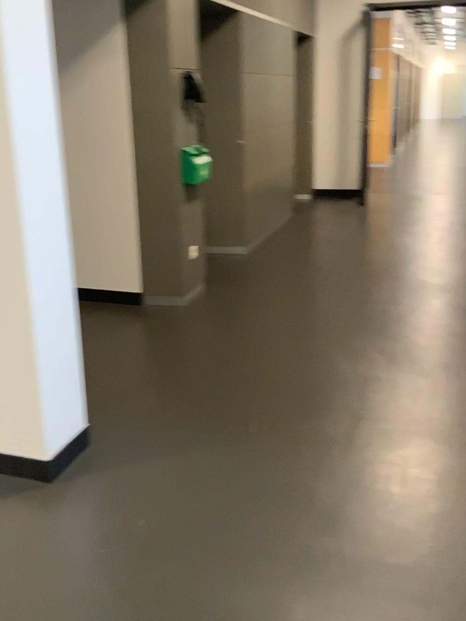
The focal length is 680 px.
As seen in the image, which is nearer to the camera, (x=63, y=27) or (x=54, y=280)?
(x=54, y=280)

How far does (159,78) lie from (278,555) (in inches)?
125

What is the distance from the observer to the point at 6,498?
2.57m

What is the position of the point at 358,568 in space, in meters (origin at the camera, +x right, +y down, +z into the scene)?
(0.39, 0.80, 2.15)

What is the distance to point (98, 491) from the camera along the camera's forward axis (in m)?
2.59

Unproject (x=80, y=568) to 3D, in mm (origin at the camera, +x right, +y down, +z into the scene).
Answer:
(-482, 811, 2188)

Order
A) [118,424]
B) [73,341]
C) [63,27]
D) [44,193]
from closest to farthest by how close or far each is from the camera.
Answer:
1. [44,193]
2. [73,341]
3. [118,424]
4. [63,27]

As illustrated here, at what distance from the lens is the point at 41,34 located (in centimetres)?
236

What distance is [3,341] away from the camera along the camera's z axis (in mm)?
2546

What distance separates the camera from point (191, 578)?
2132 mm

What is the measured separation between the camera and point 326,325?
168 inches

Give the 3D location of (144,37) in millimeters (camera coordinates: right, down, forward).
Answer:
(-565, -1729, 4212)

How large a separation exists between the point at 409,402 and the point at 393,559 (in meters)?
1.15

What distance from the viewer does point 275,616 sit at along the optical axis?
6.48 ft

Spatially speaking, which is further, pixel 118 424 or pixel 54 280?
pixel 118 424

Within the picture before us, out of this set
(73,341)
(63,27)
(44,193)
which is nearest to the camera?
(44,193)

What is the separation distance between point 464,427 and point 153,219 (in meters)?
2.49

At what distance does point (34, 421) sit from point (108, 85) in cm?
260

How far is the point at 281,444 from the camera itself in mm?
2894

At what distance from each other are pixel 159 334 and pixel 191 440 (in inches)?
53.3

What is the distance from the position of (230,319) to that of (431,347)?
1.29 m

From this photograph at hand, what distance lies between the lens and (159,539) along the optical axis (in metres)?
2.31
